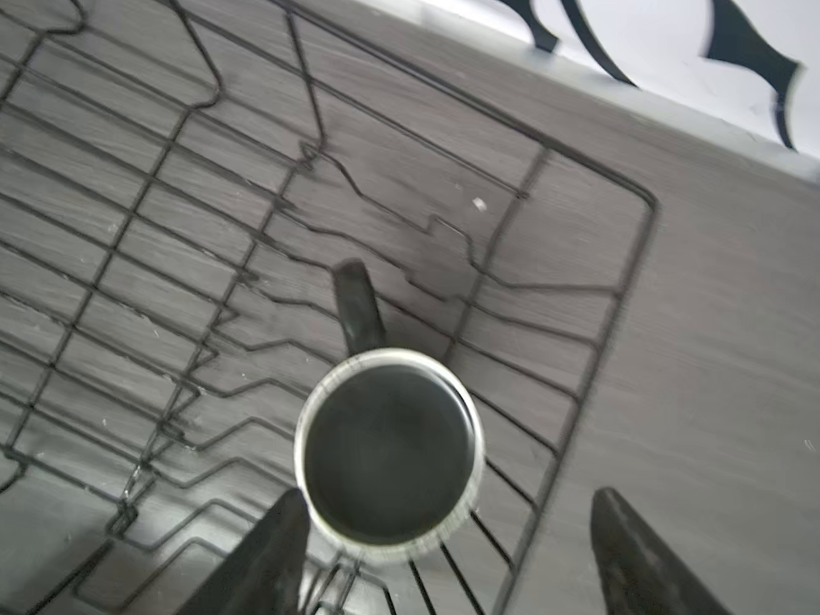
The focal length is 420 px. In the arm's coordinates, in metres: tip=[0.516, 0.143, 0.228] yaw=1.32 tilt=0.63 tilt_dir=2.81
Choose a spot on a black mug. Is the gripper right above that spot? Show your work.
Black mug: at (390, 432)
Where the gripper would land: (447, 428)
Error right in the image: about -0.024 m
Error up in the image: about -0.002 m
Image right, in the arm's axes = (cos(yaw), sin(yaw)) = (cos(1.32), sin(1.32)) = (0.248, 0.969)
Image up, in the arm's axes = (-sin(yaw), cos(yaw)) = (-0.969, 0.248)
Move = error right * image right + error up * image up = -0.024 * (0.248, 0.969) + (-0.002) * (-0.969, 0.248) = (-0.004, -0.024) m
New position = tip + move = (0.516, 0.143) + (-0.004, -0.024) = (0.512, 0.119) m
Length of the move = sqrt((-0.004)^2 + (-0.024)^2) = 0.024 m
Lined up (within 0.02 m)? 0.024 >= 0.02, so no
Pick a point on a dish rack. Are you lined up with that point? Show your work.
Dish rack: at (151, 141)
Where the gripper would land: (447, 428)
Error right in the image: about -0.211 m
Error up in the image: about 0.164 m
Image right, in the arm's axes = (cos(yaw), sin(yaw)) = (cos(1.32), sin(1.32)) = (0.248, 0.969)
Image up, in the arm's axes = (-sin(yaw), cos(yaw)) = (-0.969, 0.248)
Move = error right * image right + error up * image up = -0.211 * (0.248, 0.969) + 0.164 * (-0.969, 0.248) = (-0.211, -0.164) m
New position = tip + move = (0.516, 0.143) + (-0.211, -0.164) = (0.305, -0.021) m
Length of the move = sqrt((-0.211)^2 + (-0.164)^2) = 0.267 m
Lined up (within 0.02 m)? 0.267 >= 0.02, so no
